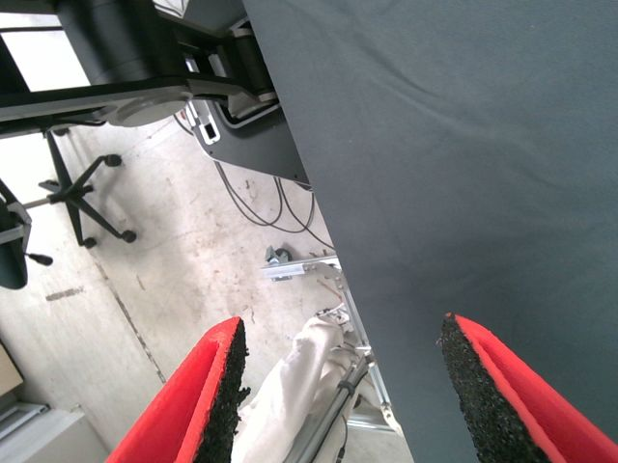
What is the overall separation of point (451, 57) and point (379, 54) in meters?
0.040

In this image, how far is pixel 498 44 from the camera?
7.24 inches

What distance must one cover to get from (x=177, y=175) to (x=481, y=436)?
69.16 inches

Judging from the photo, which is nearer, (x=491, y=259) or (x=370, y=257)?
(x=491, y=259)

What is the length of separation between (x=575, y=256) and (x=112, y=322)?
9.073 ft

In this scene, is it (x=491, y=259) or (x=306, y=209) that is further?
(x=306, y=209)

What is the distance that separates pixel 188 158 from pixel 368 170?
1507 millimetres

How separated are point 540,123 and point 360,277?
0.146 metres

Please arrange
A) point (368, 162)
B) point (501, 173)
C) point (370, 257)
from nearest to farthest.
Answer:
point (501, 173) → point (368, 162) → point (370, 257)

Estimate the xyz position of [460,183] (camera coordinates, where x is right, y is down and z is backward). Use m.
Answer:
(0.087, -0.031, -0.216)

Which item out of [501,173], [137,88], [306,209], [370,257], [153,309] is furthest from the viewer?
[153,309]

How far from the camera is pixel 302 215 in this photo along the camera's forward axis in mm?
1439

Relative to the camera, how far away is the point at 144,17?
1.607 feet

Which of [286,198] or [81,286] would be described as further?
[81,286]

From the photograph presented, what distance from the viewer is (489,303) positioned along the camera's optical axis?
9.16 inches

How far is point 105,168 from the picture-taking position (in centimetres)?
189.8

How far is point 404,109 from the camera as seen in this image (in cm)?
21.6

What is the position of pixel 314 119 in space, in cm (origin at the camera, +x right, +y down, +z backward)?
(0.2, -7.8, -24.5)

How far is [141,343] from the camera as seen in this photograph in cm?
239.2

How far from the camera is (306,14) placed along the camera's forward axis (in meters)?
0.223

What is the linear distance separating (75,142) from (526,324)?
2281 mm

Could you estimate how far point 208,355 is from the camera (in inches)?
3.05

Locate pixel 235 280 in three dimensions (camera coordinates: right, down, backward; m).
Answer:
(-0.356, 0.200, -1.747)
